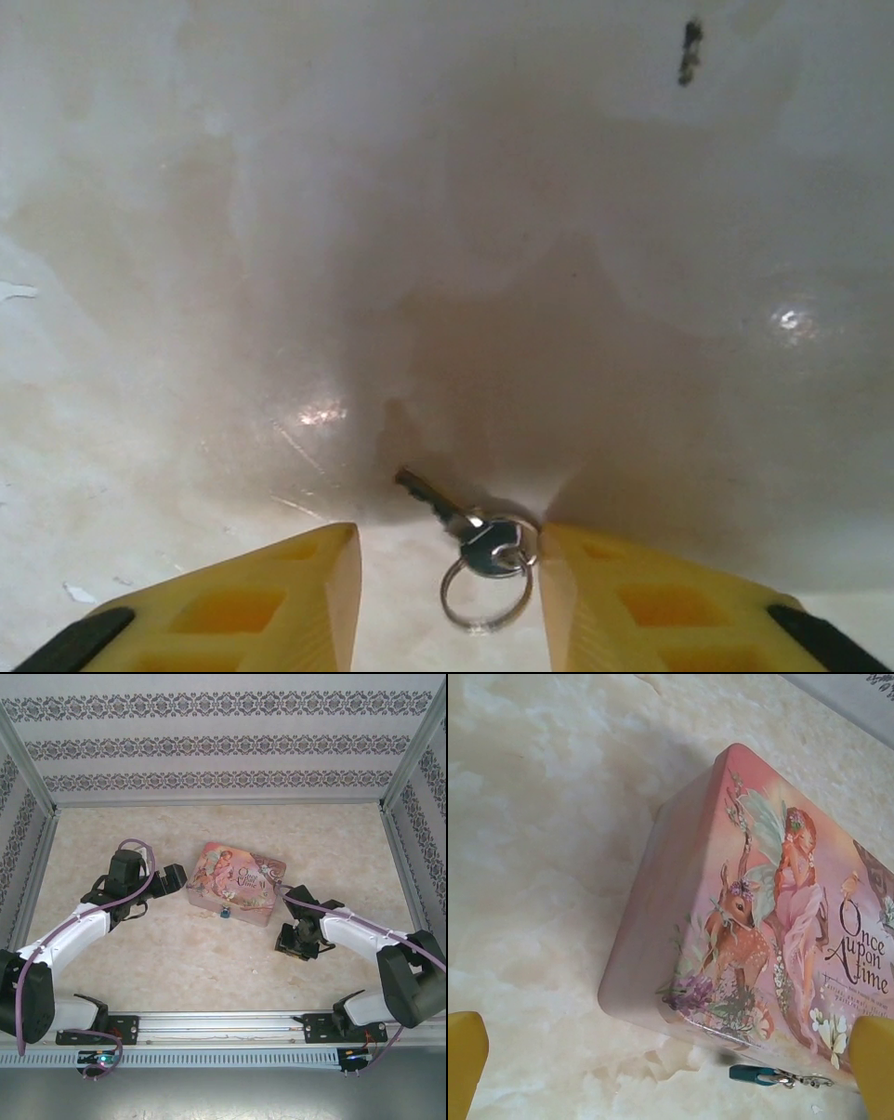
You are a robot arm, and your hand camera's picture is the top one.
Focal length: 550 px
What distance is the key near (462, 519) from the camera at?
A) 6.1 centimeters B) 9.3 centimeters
B
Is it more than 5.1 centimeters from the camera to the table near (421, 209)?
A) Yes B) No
A
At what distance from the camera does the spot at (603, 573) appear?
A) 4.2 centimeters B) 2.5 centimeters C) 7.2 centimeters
C
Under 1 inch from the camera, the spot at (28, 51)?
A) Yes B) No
B
